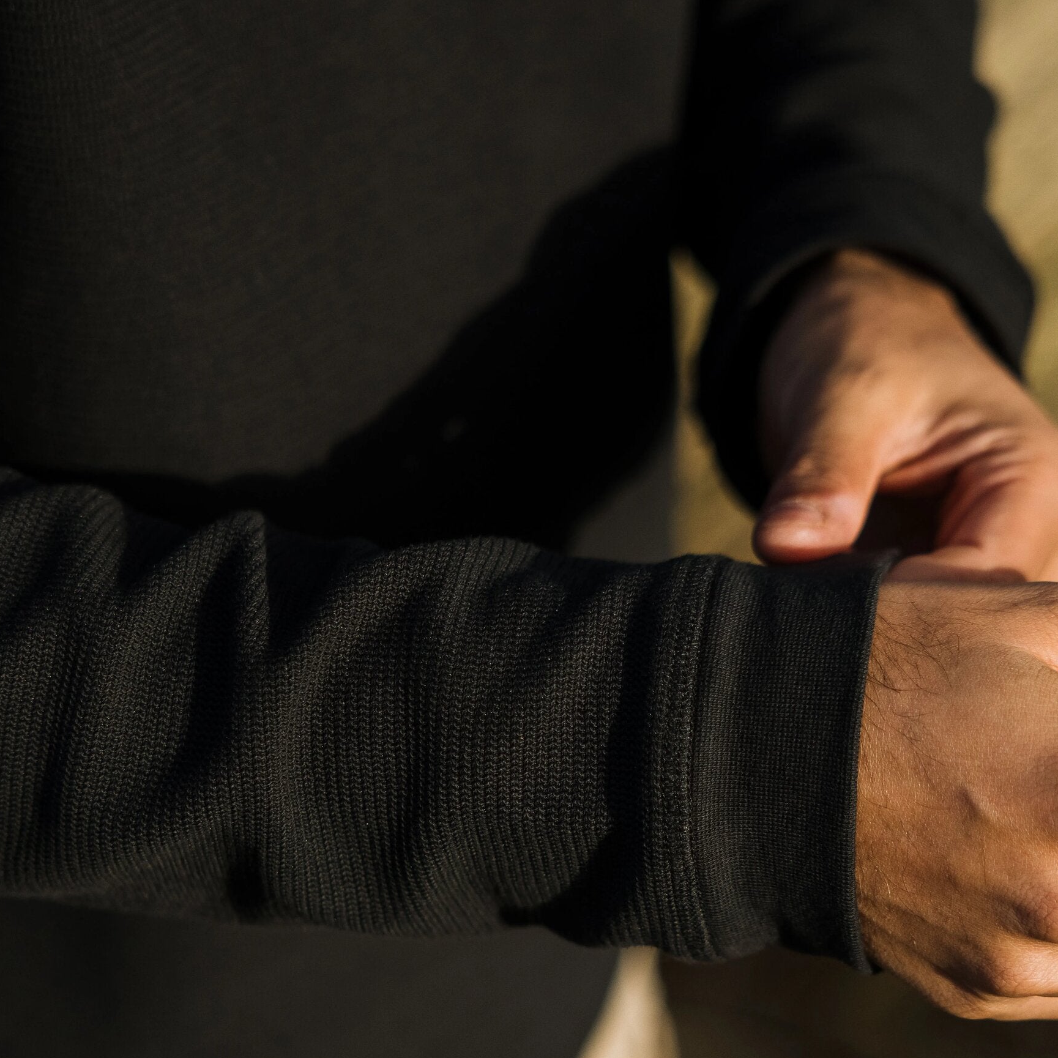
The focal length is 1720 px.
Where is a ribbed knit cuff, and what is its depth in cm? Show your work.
Position in the image: (781, 757)
Edge pixels: (772, 940), (797, 567)
Span in pixels = √((797 - 772)² + (940 - 567)²) = 374 px
Actual span ≈ 8.5 cm
Depth = focal length · actual span / span in pixels = 1720 · 8.5 / 374 = 39.1 cm
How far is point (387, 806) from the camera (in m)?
0.403
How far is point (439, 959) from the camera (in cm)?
56.6
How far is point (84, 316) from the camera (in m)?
0.449
